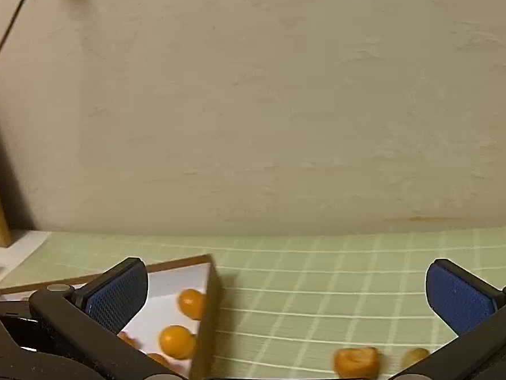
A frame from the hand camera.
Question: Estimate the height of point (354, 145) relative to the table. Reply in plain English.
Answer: Its height is 10.4 centimeters.

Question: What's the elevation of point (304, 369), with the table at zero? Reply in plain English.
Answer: It's 0.0 centimeters up.

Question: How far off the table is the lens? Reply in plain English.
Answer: The camera is at 28.4 centimeters.

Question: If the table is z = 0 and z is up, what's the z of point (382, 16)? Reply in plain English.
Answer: Its height is 24.5 centimeters.

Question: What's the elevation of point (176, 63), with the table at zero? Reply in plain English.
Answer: It's 24.1 centimeters up.

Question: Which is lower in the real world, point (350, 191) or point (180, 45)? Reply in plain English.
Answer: It's point (350, 191).

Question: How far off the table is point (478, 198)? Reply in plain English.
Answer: Its height is 2.5 centimeters.

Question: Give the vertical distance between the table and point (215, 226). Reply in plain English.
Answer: It's 0.0 centimeters up.

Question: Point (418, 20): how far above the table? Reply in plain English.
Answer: Its height is 23.6 centimeters.

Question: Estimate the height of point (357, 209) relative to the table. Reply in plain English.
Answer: It's 2.0 centimeters up.

